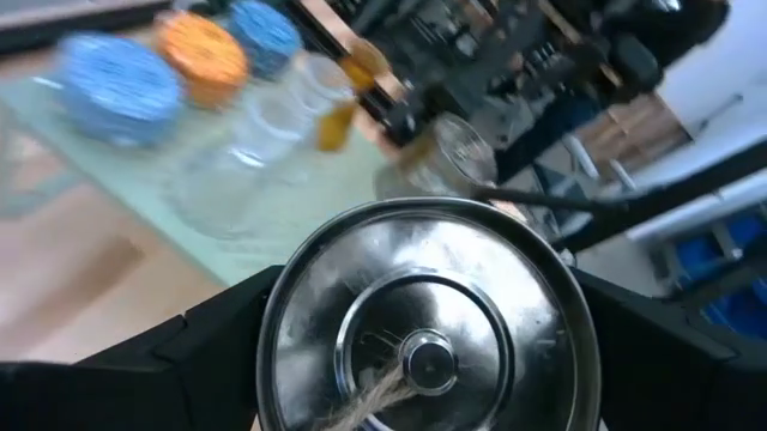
(1) from the fingertips, is the shiny silver round tin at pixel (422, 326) under 44 mm away
(Y/N)
Solution: Y
